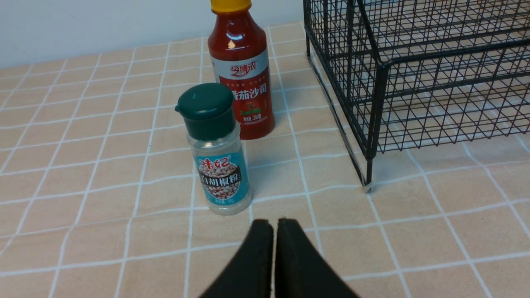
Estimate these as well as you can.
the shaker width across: 3.5 cm
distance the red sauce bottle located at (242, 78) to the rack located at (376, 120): 12.6 cm
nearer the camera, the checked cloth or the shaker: the shaker
